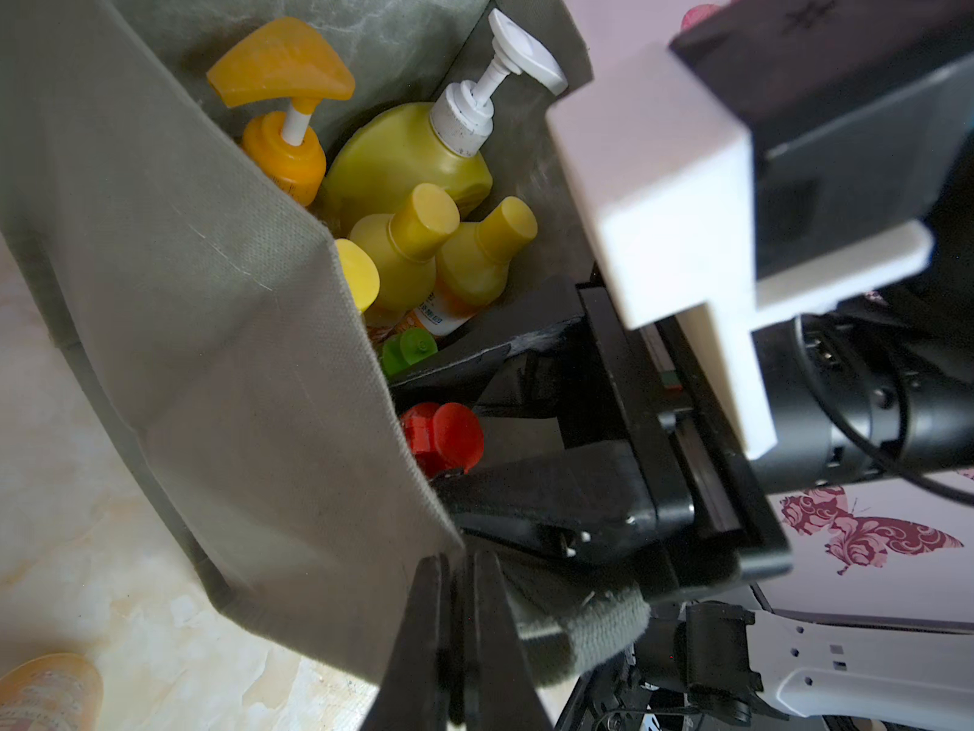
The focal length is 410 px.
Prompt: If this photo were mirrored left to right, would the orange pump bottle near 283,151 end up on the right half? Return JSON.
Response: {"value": "yes"}

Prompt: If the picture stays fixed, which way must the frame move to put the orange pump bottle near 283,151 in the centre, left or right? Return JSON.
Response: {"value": "left"}

